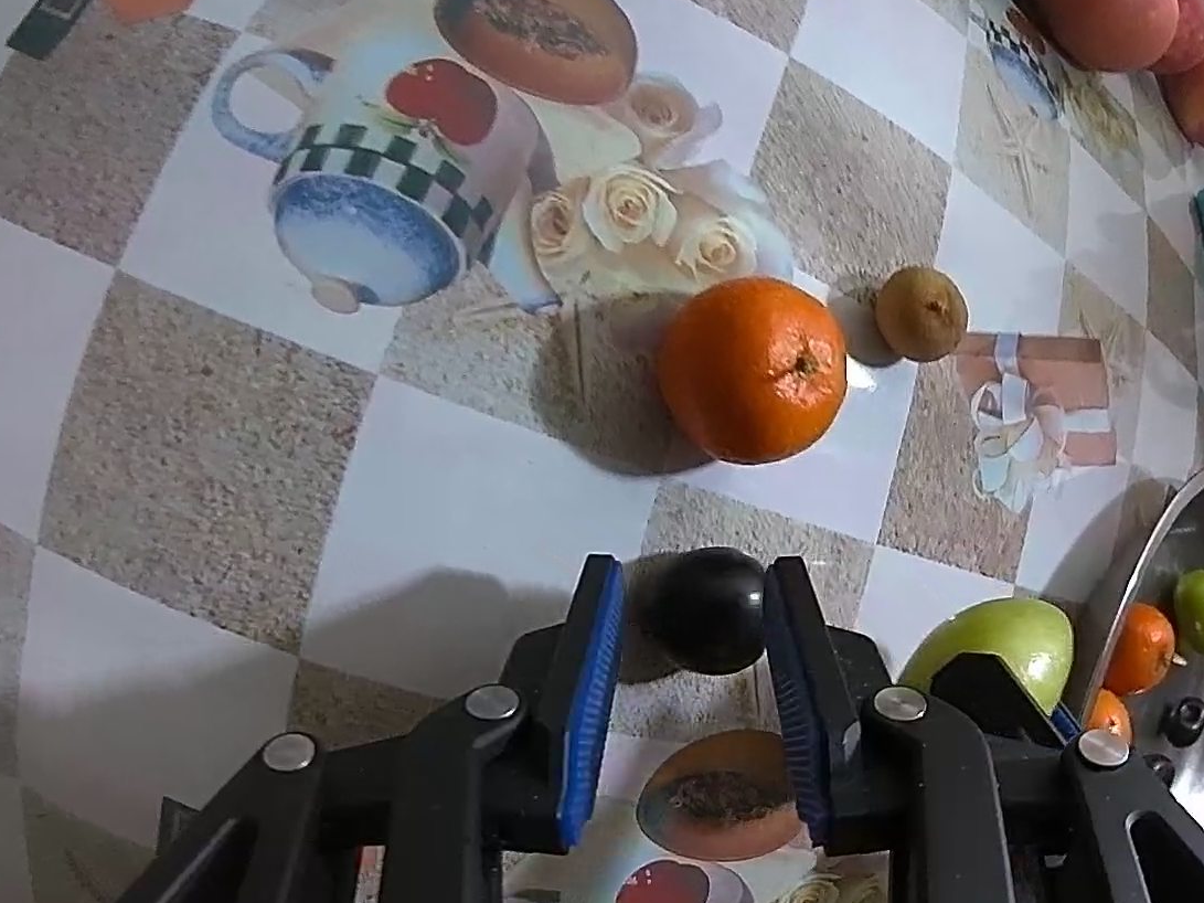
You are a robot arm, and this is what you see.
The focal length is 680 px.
Question: Which image direction, left or right, takes a centred tool toward the small brown fruit near [924, 319]?
Answer: right

Question: Where would you grab the small brown fruit near [924, 319], its left or right side, to pull it out toward the nearest side edge of the image?
Answer: right

